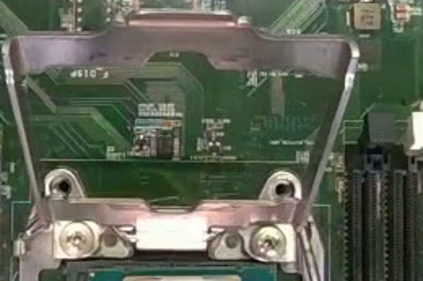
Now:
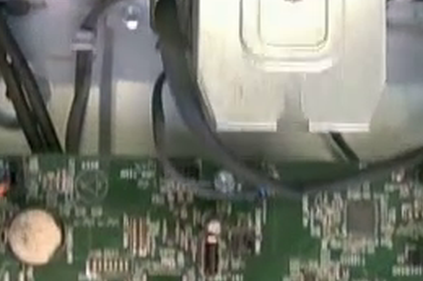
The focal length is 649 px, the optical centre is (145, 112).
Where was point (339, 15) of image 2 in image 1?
out of view
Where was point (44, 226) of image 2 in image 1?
out of view
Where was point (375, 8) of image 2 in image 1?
out of view
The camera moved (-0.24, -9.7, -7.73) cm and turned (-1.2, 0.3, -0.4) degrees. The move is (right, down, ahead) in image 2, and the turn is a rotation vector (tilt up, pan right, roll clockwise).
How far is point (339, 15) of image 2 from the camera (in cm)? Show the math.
Match in image 1: out of view, so can't triangulate
Depth ≈ 16.4 cm
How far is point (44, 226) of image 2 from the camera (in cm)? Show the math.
Match in image 1: out of view, so can't triangulate
Depth ≈ 23.8 cm
